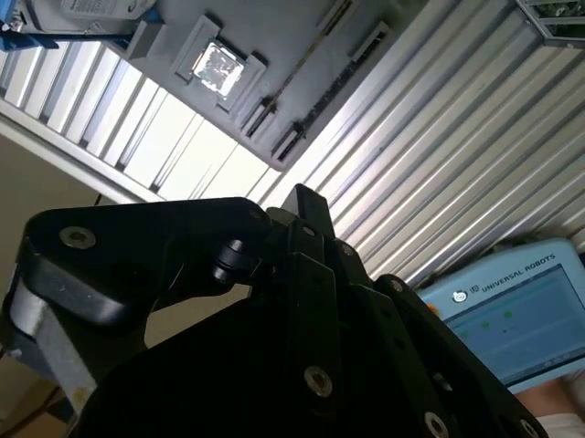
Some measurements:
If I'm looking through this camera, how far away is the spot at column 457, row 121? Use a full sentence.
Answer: Measured from the camera, the spot at column 457, row 121 is 13.4 inches away.
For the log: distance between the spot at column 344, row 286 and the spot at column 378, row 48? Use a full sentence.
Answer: Going straight from the spot at column 344, row 286 to the spot at column 378, row 48 covers 10.4 inches.
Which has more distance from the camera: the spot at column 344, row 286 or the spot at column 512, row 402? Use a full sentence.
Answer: From the camera's viewpoint, the farther of the spot at column 512, row 402 and the spot at column 344, row 286 is the spot at column 344, row 286.
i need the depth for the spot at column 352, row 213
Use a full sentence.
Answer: The z-distance from the camera to the spot at column 352, row 213 is 15.4 inches.
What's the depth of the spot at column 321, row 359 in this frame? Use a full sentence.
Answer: The camera sees the spot at column 321, row 359 at a depth of 2.6 inches.
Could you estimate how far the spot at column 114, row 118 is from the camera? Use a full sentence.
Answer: Along the camera's viewing axis, the spot at column 114, row 118 is 13.6 inches out.
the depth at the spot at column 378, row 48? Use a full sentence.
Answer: The z-distance from the camera to the spot at column 378, row 48 is 12.0 inches.
